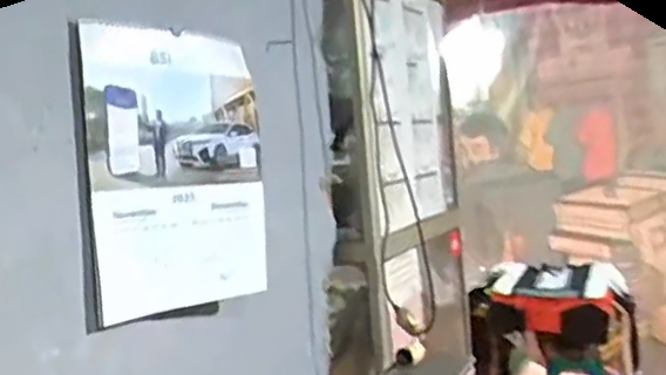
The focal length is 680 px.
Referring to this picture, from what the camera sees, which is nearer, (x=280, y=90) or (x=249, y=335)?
(x=249, y=335)

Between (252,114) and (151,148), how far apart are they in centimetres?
19.0

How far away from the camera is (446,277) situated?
2150mm

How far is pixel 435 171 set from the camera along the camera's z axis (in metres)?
1.89

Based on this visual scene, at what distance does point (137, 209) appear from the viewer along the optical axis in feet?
3.26

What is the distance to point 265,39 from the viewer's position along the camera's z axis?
4.616ft

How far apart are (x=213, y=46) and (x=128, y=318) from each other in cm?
43.9

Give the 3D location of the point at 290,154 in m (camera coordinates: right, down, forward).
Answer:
(-0.090, -0.070, 1.437)

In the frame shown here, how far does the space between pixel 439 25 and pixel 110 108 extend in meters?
1.27

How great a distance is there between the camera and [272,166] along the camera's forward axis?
4.659 feet

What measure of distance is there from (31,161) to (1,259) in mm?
129

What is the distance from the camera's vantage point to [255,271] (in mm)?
1120

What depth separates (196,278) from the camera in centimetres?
105.2

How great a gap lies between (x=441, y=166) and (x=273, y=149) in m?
0.66

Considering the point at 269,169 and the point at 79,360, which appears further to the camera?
the point at 269,169

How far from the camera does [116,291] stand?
0.95 m

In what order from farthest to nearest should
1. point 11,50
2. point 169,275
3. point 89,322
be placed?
point 169,275, point 89,322, point 11,50

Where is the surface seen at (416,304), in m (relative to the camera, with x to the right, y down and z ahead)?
(0.204, 0.283, 1.661)

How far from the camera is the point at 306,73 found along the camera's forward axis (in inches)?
58.47

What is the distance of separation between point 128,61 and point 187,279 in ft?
1.10

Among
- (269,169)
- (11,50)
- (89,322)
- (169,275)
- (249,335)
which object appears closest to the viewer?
(11,50)

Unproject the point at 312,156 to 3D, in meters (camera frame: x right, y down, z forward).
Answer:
(-0.045, -0.068, 1.490)
